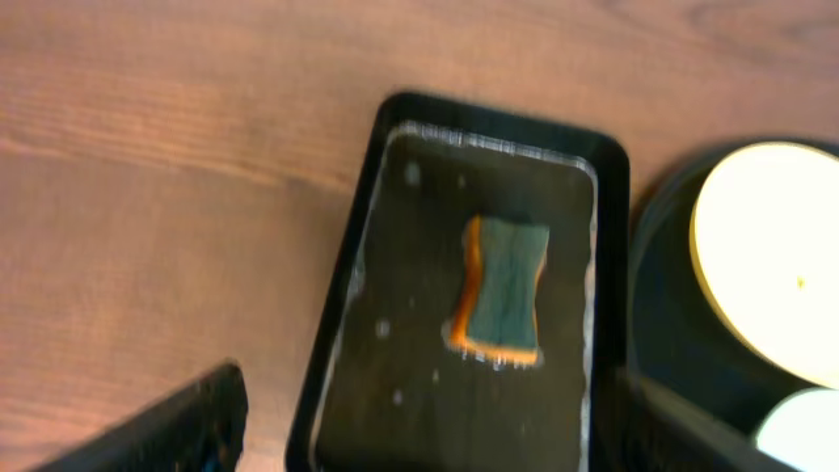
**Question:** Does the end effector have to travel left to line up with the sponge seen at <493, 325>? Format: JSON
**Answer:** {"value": false}

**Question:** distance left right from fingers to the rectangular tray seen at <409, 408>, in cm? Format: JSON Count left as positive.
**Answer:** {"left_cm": 0.7}

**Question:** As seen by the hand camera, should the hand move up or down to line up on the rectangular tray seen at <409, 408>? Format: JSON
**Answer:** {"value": "down"}

